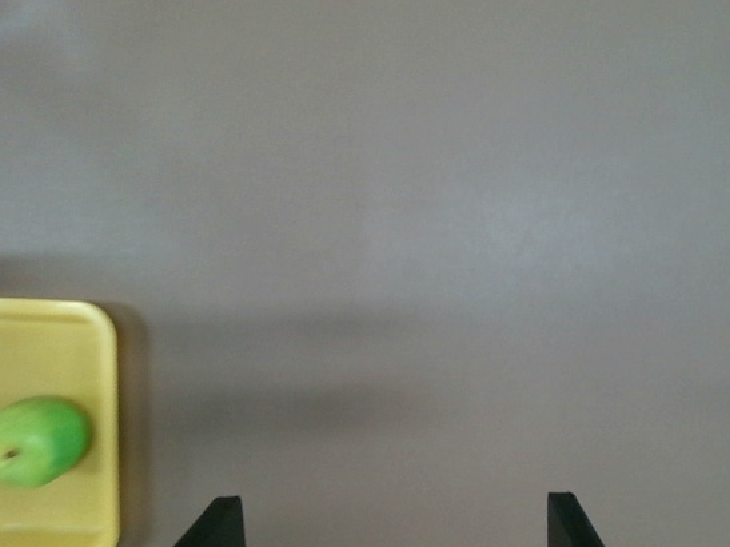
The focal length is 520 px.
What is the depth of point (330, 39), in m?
0.48
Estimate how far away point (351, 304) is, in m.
0.51
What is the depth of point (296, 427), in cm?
52.2
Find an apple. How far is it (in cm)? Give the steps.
Location: (39, 443)
Edge pixels: (45, 398), (45, 483)
Size in the image = 483 − 398 = 85 px
True size ≈ 7.8 cm
Distance = focal length × true size / size in the image = 520 × 7.8 / 85 = 47.7 cm
